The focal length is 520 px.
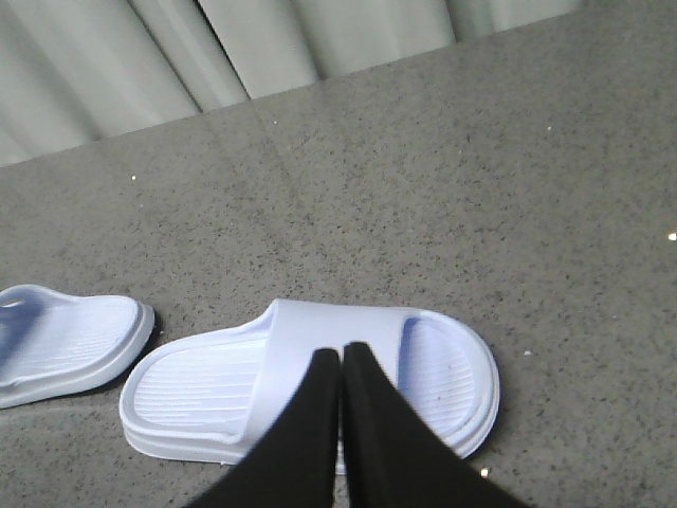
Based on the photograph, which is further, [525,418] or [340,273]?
[340,273]

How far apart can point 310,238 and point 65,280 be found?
0.264m

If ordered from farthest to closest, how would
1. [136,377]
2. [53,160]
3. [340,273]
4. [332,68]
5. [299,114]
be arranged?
[53,160] > [332,68] > [299,114] > [340,273] > [136,377]

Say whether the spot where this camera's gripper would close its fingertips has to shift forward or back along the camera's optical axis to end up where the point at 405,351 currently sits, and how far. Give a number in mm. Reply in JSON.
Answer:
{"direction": "forward", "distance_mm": 189}

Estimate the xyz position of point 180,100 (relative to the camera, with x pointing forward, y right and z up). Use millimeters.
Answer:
(682, -212, 187)

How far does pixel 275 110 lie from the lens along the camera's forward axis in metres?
0.626

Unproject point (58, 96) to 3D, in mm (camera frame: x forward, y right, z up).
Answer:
(707, -384, 198)

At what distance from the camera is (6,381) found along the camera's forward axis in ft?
1.301

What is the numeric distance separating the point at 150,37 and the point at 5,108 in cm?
24.5

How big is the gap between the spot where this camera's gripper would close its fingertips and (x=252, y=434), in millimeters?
174

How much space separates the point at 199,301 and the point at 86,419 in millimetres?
116

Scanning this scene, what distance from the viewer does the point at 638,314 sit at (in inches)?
11.60

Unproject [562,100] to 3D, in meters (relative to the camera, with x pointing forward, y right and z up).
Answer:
(0.453, 0.191, 0.124)

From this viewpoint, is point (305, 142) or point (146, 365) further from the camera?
point (305, 142)

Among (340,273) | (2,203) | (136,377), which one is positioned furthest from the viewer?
(2,203)

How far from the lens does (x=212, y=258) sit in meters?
0.463

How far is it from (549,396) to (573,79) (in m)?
0.311

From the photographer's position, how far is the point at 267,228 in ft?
1.534

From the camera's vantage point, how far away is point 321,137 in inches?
21.52

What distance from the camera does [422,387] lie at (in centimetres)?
29.0

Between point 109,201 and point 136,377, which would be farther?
point 109,201

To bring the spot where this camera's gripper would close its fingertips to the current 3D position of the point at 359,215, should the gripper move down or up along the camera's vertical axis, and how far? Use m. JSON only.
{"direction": "up", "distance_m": 0.055}

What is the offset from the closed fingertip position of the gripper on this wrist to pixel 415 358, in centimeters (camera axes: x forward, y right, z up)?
(18.9, 4.2, -3.6)

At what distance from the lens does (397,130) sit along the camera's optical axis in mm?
506

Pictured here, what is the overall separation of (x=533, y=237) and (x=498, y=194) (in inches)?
2.14

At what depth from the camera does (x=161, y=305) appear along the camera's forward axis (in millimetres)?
440

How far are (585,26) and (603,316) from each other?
1.159 feet
